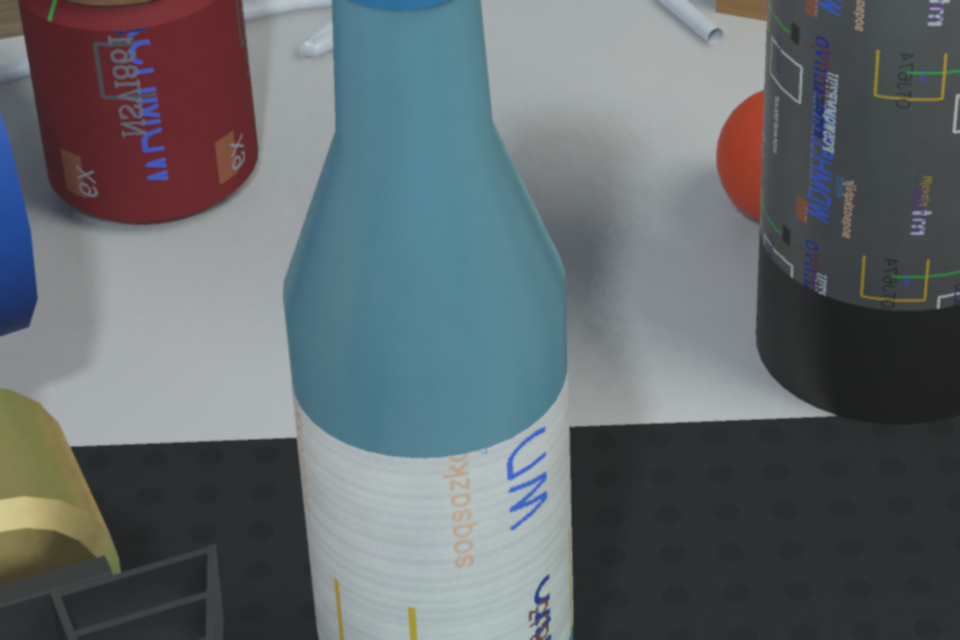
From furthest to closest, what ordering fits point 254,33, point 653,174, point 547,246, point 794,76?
point 254,33 > point 653,174 > point 794,76 > point 547,246

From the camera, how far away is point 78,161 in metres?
0.790

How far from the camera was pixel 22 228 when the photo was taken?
618 mm

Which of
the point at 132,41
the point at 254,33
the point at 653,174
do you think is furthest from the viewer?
the point at 254,33

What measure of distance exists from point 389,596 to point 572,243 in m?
0.246

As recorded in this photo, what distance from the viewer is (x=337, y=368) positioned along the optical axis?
1.735ft

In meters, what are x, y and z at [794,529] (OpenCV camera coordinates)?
(0.083, 0.056, 0.684)

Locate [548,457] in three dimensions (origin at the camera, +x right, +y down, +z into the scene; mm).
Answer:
(15, 30, 554)

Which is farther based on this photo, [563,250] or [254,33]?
[254,33]

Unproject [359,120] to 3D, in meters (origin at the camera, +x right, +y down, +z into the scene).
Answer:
(-0.024, -0.039, 0.507)

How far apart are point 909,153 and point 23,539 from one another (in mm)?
265

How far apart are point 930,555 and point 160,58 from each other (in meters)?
0.269

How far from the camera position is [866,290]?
69.0cm

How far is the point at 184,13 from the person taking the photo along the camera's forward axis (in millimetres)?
760

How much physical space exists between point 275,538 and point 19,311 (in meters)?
0.097

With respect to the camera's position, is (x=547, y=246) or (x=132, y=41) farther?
(x=132, y=41)

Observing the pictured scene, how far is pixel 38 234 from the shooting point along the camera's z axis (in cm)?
80.4

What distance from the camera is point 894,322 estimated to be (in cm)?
69.4

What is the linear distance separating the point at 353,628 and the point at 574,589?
107 millimetres

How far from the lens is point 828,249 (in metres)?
0.688

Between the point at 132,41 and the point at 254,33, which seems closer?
the point at 132,41

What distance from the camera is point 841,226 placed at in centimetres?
68.1

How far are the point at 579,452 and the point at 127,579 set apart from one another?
0.721 ft
